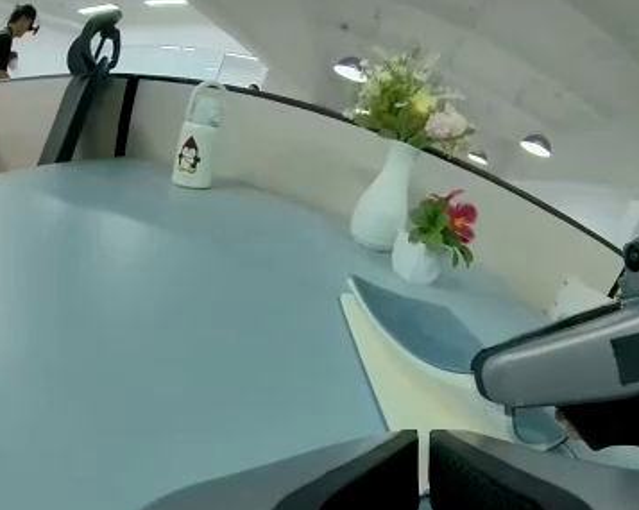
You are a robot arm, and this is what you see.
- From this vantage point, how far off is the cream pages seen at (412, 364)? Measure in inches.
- approximately 7 in
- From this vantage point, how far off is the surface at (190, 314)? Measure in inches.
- approximately 8 in
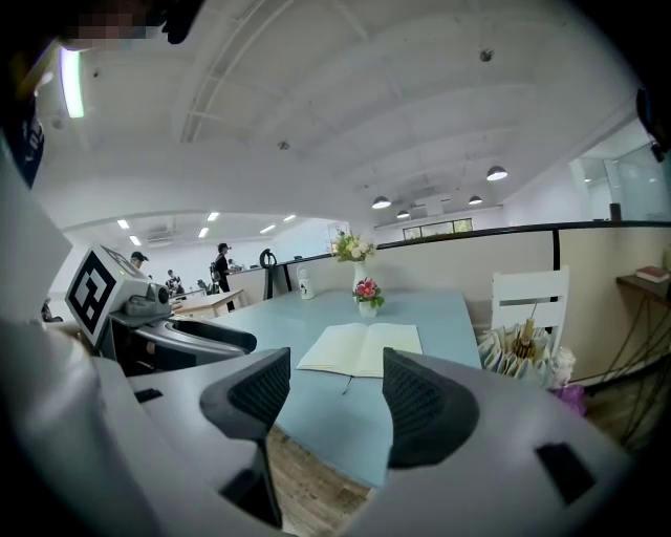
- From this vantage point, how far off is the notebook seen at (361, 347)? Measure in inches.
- approximately 15 in
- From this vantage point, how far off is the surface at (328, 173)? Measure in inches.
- approximately 156 in
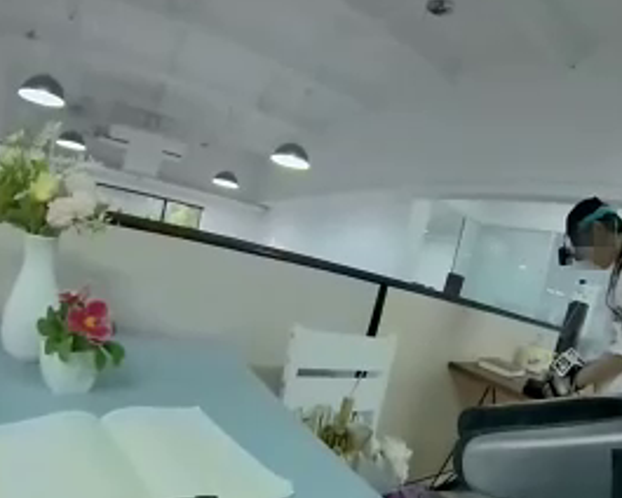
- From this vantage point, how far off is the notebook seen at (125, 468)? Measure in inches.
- approximately 11 in
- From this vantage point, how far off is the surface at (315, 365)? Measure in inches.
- approximately 34 in
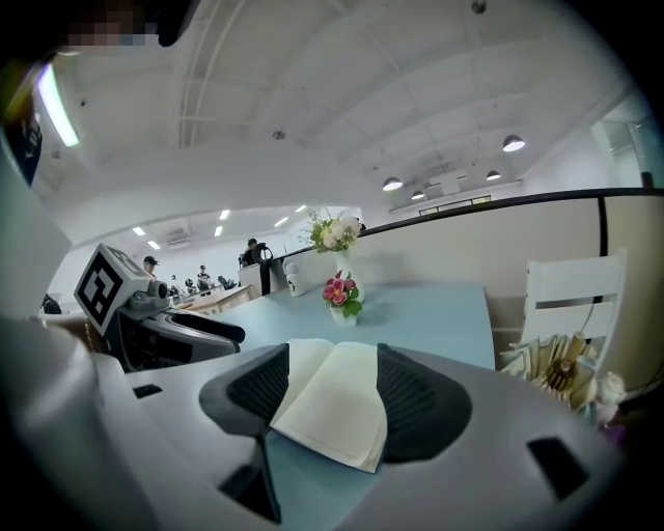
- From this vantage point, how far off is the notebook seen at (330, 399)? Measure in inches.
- approximately 8 in
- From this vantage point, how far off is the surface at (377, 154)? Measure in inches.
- approximately 143 in
